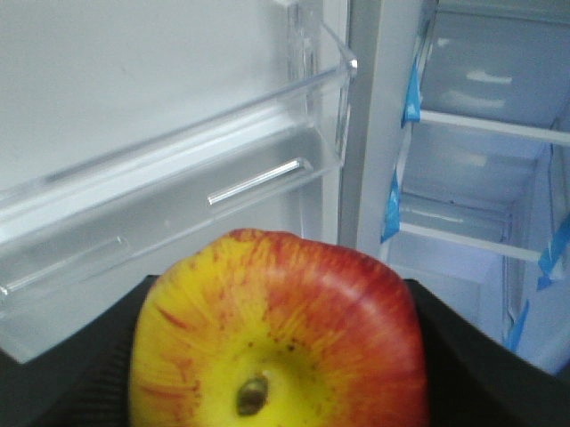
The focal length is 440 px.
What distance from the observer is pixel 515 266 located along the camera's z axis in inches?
42.44

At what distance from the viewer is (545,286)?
85.5cm

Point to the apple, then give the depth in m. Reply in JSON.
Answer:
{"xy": [277, 312], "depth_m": 0.098}

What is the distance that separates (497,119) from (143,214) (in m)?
0.931

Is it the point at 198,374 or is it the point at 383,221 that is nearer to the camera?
the point at 198,374

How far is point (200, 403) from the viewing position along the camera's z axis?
0.207 ft

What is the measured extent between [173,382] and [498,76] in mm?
1023

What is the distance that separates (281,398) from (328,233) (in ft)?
1.341

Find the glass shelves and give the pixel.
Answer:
(482, 125)

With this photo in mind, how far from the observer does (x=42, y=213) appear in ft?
0.986

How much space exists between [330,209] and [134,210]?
219 millimetres

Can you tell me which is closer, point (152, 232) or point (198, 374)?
point (198, 374)

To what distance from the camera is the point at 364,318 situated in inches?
3.50

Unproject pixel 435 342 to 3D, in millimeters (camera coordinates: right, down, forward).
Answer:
(30, 28, 88)

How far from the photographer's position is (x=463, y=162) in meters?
1.145

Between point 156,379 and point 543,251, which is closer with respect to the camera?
point 156,379

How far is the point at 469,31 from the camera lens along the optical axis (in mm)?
876

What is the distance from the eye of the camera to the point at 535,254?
80.5cm

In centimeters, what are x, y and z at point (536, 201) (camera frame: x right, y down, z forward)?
(57.5, 0.1, 101.2)
